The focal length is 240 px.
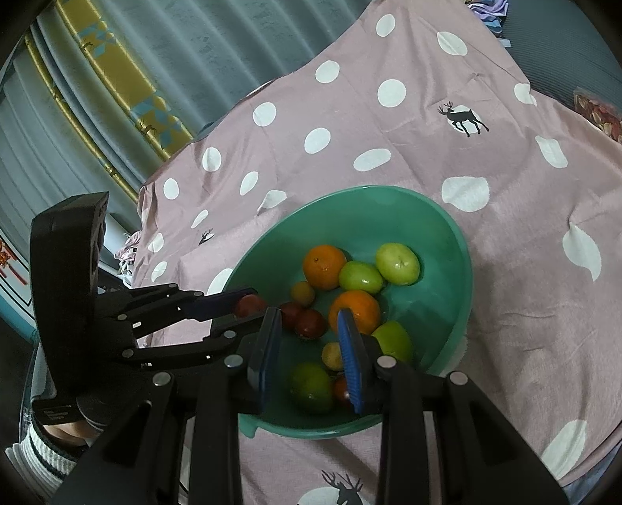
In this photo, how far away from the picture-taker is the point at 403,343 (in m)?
0.150

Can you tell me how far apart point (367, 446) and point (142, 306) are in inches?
7.31

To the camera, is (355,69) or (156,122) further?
(156,122)

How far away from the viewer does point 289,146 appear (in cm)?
54.2

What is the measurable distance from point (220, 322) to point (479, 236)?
250mm

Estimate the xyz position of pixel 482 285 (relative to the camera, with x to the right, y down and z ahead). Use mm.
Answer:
(145, 28, 166)

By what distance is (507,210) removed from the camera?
190mm

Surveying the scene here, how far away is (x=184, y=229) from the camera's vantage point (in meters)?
0.674

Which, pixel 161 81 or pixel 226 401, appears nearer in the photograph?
pixel 226 401

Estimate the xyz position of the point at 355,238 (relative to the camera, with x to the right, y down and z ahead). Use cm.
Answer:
(4.5, -1.4, 24.2)

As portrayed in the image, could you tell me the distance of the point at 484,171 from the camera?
0.806 feet

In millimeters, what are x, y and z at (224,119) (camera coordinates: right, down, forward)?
(-245, -378, 580)

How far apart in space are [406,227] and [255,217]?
0.259m

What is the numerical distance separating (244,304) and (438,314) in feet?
0.483

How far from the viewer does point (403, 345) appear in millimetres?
149

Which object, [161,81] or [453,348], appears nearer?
[453,348]

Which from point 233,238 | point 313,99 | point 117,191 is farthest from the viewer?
point 117,191

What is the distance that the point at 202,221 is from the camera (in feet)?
2.045

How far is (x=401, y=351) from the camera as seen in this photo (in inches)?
5.75

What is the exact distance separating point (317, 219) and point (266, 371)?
184 mm

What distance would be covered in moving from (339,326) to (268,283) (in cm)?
15.0

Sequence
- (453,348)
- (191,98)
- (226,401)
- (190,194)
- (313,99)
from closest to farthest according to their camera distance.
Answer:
(226,401), (453,348), (313,99), (190,194), (191,98)

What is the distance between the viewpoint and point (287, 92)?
1.716 feet
